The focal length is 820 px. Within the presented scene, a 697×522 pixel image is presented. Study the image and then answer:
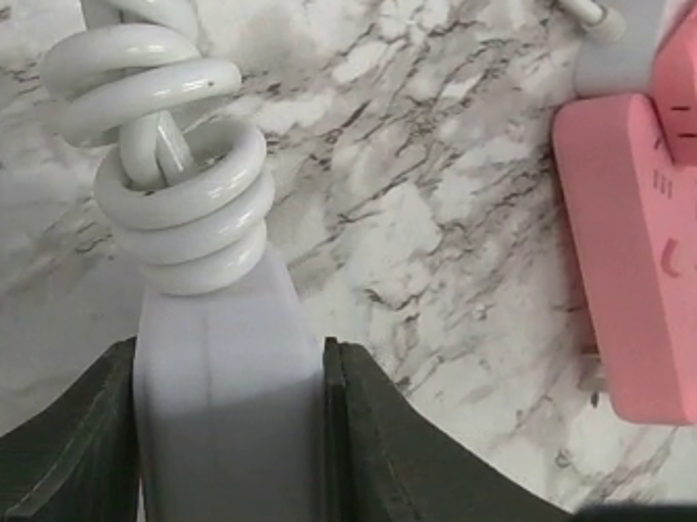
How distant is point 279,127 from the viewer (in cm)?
23.1

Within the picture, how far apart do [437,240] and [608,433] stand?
0.17 meters

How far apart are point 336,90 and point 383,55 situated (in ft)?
0.07

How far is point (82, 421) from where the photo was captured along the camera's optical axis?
0.329 feet

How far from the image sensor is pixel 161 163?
0.12 m

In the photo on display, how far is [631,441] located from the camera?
0.41 meters

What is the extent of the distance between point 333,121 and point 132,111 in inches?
5.37

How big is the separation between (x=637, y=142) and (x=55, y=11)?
0.705 feet

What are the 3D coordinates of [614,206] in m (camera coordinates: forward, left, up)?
(0.314, -0.099, 0.020)

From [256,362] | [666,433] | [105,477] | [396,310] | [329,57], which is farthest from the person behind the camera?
[666,433]

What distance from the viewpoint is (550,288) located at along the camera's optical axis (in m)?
0.34

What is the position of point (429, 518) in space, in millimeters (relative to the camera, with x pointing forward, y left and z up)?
(74, -7, -23)

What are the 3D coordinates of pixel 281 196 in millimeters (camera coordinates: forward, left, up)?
(235, 19, 19)

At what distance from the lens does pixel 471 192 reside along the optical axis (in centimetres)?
29.6

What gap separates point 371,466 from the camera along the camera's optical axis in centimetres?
9.1

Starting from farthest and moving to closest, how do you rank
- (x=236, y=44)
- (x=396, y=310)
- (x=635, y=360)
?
1. (x=635, y=360)
2. (x=396, y=310)
3. (x=236, y=44)

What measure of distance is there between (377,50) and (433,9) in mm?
30

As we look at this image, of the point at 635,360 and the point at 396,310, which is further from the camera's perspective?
the point at 635,360

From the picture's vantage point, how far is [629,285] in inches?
12.68

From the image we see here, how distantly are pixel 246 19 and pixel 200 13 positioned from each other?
0.01 meters

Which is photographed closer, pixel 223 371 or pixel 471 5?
pixel 223 371

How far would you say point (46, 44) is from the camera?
7.07 inches
